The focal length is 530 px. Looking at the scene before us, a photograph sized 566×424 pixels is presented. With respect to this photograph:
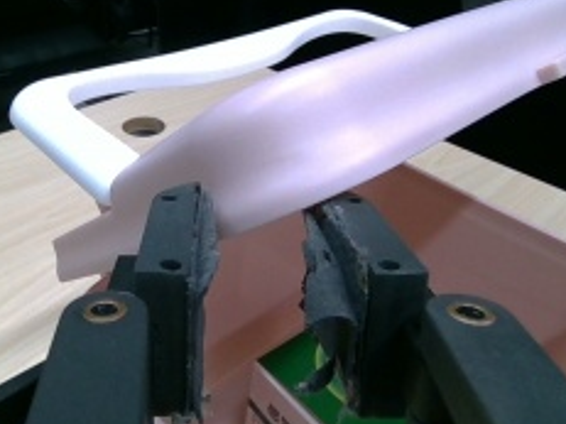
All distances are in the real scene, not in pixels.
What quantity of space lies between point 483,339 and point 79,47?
56.33 inches

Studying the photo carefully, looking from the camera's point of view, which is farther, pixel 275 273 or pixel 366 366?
pixel 275 273

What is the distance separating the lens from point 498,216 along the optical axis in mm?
302

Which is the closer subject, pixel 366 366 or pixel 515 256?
pixel 366 366

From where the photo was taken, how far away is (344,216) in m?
0.09

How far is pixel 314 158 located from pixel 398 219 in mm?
252

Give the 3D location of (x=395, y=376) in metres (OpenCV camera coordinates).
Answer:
(0.016, 0.024, 0.082)

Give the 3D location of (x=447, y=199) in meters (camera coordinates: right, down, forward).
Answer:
(0.092, -0.007, 0.318)

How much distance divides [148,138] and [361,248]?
0.52 m

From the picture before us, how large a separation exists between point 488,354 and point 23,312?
0.36 metres

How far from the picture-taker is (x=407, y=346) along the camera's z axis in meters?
0.08

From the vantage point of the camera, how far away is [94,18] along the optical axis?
141.9cm

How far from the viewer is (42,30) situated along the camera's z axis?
1.33 metres

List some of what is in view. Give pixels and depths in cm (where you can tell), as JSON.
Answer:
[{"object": "card", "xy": [332, 417], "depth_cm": 23.9}, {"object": "lid", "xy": [381, 109]}]

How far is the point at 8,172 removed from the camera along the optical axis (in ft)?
1.60

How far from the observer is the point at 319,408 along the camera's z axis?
0.24m

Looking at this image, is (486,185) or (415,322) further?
(486,185)

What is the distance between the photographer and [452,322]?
7.2 cm
